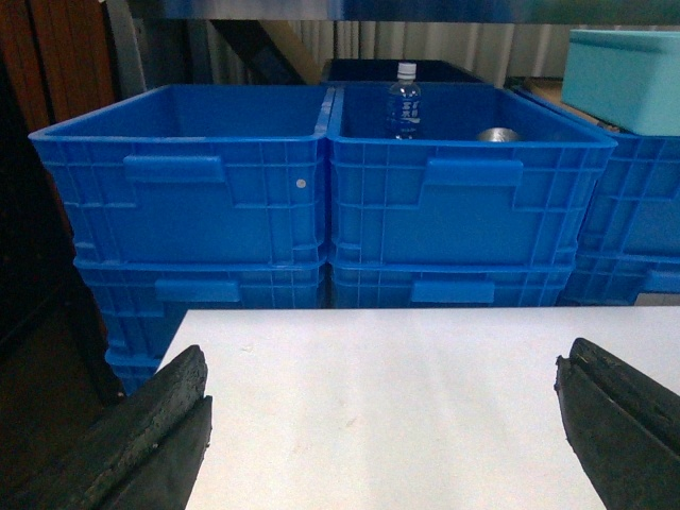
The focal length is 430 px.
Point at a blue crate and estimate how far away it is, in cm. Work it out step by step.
Position in the image: (177, 174)
Edge pixels: (51, 173), (325, 175)
Apparent span = sqrt((325 - 51)**2 + (175 - 173)**2) = 274 px
Physical span ~ 30.3 cm
Distance = focal length * physical span / apparent span = 430 * 30.3 / 274 = 47.6 cm
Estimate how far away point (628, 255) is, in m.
0.56
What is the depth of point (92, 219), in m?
0.49
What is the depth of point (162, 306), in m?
0.55
